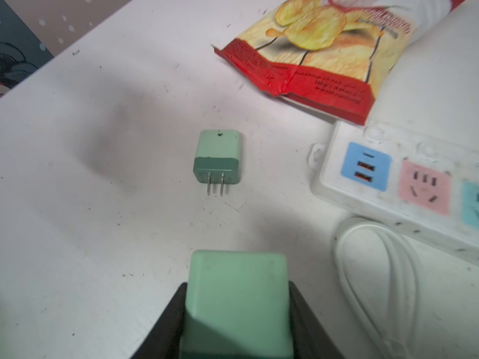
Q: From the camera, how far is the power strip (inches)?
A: 5.9 inches
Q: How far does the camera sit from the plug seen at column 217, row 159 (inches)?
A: 7.1 inches
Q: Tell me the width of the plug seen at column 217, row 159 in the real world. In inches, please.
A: 1.6 inches
